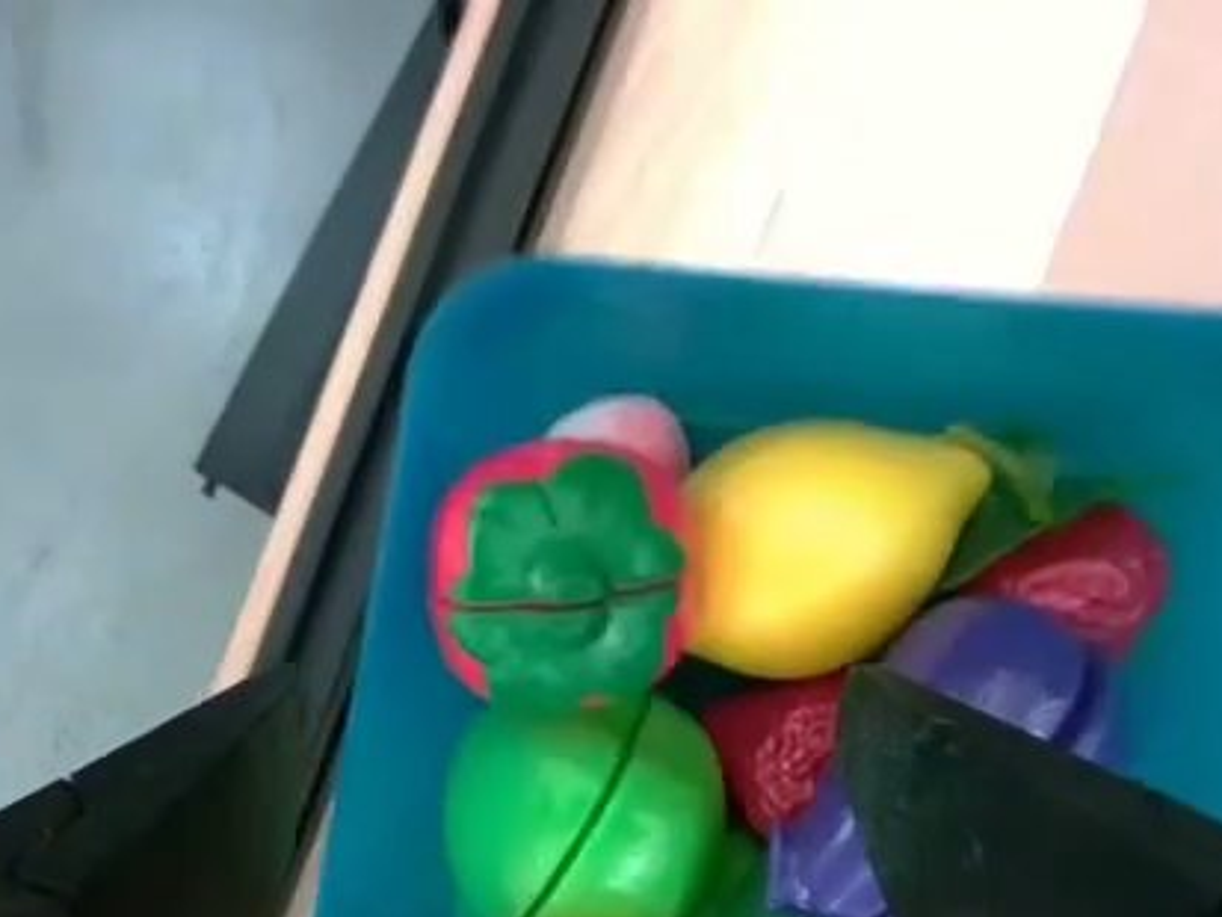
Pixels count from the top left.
Suppose the red toy fruit @ (560, 528) is pushed on its left side, camera view. Does it slide toward the red strawberry @ (1087, 572)? -> Yes
Which direction, left or right in the image, do you nudge the red strawberry @ (1087, 572) to move it farther from the red toy fruit @ (560, 528)? -> Right
For the part of the blue box @ (1211, 403) to be deleted by the crop, which half of the frame should be trimmed off, left or right? -> Right
Compared with the spot now at the image centre, does the blue box @ (1211, 403) slip out of the picture earlier or later when the camera turns right? -> Later
Which one would leave more free room on a small plate if set down on it, the red strawberry @ (1087, 572) or the red toy fruit @ (560, 528)? -> The red strawberry
